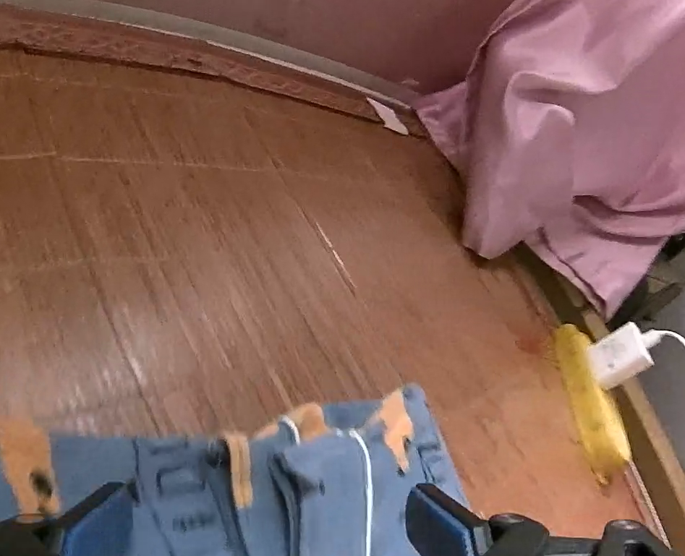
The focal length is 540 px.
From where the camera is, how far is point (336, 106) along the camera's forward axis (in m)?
0.488

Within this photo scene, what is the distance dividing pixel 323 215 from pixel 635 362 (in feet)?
1.110

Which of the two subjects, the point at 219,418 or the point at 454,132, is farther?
the point at 454,132

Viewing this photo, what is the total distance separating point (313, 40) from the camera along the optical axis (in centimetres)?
52.3

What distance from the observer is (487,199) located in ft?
1.597

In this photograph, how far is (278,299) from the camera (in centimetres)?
27.3

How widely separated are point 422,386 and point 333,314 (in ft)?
0.241

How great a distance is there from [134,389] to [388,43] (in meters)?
0.529

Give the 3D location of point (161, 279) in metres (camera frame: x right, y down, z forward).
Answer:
(-0.079, 0.000, 0.227)

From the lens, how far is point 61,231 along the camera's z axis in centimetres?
20.3

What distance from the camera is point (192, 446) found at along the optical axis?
0.176 m

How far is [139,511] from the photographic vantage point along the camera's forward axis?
149 millimetres

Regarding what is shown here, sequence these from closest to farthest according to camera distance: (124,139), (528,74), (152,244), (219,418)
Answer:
(219,418) < (152,244) < (124,139) < (528,74)

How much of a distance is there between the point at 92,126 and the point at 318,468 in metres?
0.208

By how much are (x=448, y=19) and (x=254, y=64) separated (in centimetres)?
30.3

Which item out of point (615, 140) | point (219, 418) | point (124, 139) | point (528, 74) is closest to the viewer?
point (219, 418)

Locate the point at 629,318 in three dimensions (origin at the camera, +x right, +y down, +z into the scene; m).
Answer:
(0.384, 0.040, 0.639)

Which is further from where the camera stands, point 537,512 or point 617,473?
point 617,473

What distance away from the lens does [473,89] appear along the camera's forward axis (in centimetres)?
52.6

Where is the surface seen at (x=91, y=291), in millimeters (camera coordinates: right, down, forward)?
(-100, 3, 197)

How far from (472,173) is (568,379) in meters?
0.224

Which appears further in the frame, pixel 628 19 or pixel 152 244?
pixel 628 19

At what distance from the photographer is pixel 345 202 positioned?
0.388 m
